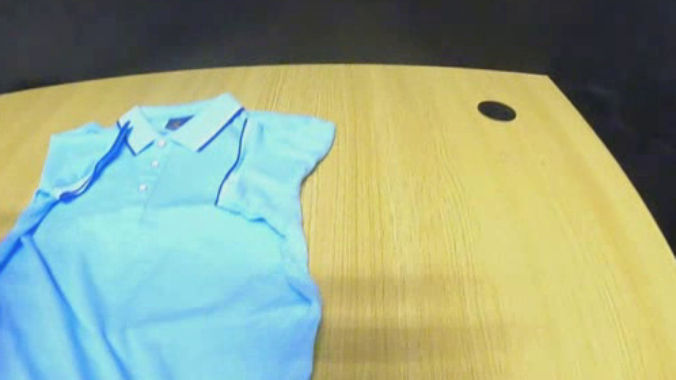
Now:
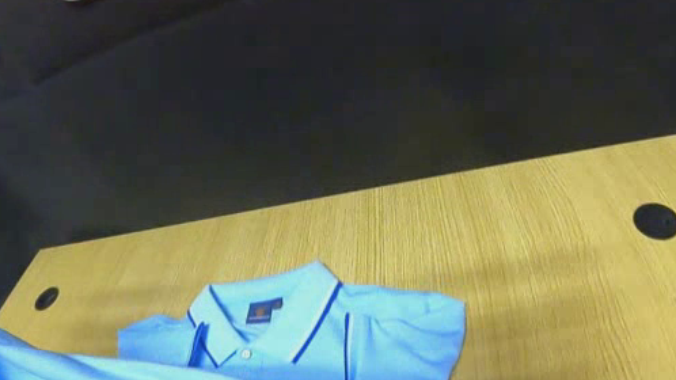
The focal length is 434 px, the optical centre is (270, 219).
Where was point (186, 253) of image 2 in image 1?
[116, 97]
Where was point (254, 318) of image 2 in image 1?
[170, 126]
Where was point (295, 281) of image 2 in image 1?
[207, 106]
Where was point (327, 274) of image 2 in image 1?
[234, 102]
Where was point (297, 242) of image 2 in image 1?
[212, 93]
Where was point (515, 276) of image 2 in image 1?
[377, 122]
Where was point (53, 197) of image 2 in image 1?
[16, 46]
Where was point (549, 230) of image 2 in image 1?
[408, 102]
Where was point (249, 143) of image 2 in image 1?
[194, 13]
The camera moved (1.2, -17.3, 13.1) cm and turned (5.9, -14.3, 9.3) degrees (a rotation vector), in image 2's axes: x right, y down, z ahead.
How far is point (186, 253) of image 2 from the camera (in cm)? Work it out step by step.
In image 1: (116, 97)
Lens distortion: too large to triangulate
Depth by eye ≈ 57.6 cm
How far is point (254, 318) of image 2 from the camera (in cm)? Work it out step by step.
In image 1: (170, 126)
Lens distortion: too large to triangulate
Depth by eye ≈ 42.5 cm
